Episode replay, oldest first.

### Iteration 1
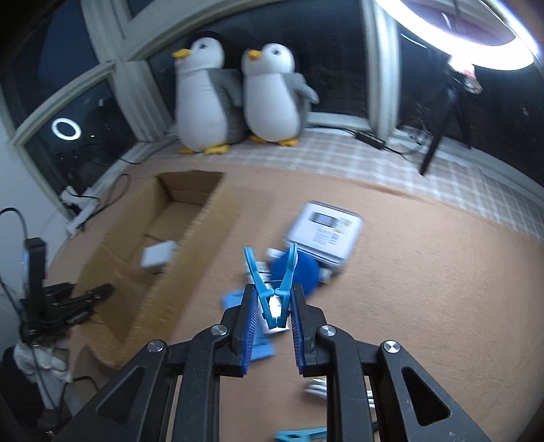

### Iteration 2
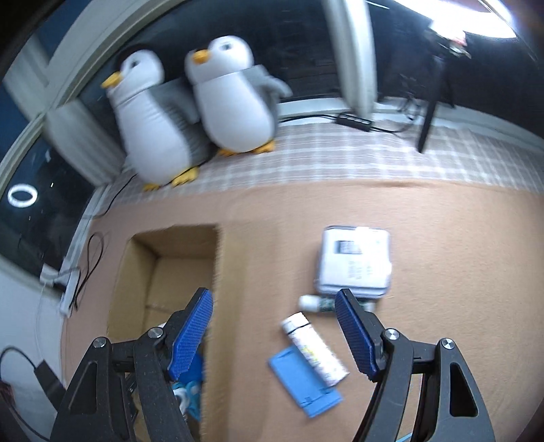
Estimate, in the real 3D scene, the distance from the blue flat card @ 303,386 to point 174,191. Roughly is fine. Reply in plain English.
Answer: roughly 38 centimeters
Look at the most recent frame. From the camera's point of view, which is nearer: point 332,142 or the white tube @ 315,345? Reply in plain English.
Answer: I'd say the white tube @ 315,345.
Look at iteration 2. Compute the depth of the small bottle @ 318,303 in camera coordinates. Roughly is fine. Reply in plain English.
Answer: It's 19 centimeters away.
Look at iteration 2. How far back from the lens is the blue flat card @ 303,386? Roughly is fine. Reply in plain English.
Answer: 16 centimeters from the camera.
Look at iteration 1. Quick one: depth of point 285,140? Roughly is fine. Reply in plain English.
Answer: Point 285,140 sits about 38 centimeters away.
